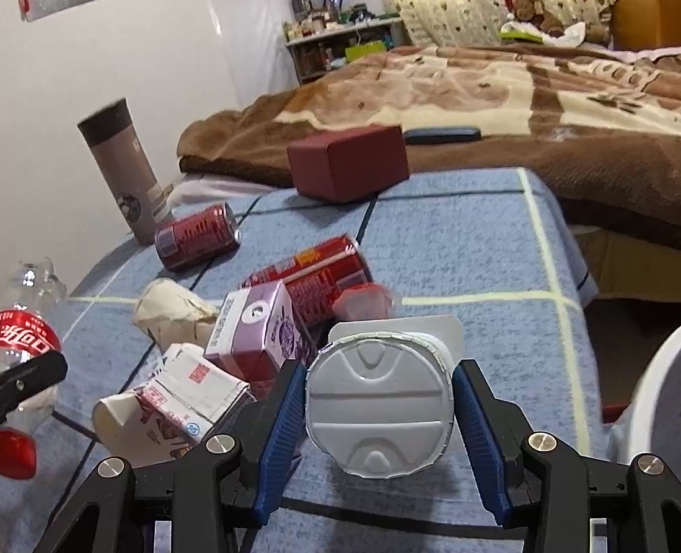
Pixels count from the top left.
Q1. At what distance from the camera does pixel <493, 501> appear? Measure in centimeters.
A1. 6.6 centimeters

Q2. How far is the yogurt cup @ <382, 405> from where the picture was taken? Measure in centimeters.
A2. 10.4 centimeters

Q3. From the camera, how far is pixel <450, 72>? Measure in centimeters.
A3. 103.3 centimeters

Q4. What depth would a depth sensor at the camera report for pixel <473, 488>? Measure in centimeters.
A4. 15.0 centimeters

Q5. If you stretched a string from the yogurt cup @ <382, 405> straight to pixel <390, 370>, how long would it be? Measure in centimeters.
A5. 1.0 centimeters

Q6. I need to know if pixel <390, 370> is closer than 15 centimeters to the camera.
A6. yes

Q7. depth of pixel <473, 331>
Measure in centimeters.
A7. 22.4 centimeters

